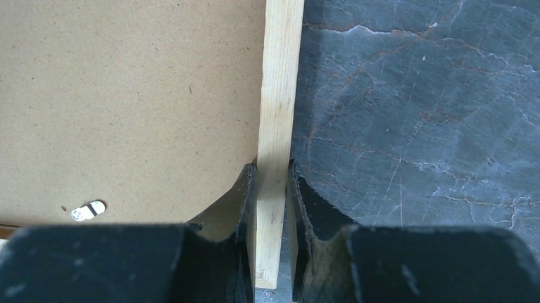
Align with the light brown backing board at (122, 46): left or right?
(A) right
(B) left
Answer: (B)
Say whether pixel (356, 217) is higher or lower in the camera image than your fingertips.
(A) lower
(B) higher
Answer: (A)
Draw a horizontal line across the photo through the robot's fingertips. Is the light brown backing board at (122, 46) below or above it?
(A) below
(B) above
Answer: (B)
